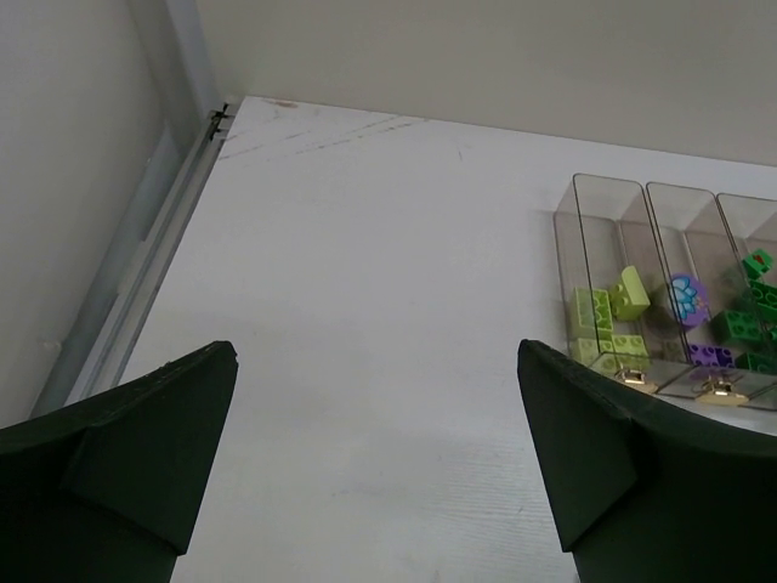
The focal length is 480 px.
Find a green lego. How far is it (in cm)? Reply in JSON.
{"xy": [629, 300], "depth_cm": 46.6}
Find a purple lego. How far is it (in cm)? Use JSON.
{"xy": [688, 300], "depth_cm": 46.6}
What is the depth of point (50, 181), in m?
0.415
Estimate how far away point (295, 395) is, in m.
0.416
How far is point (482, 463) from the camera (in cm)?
39.7
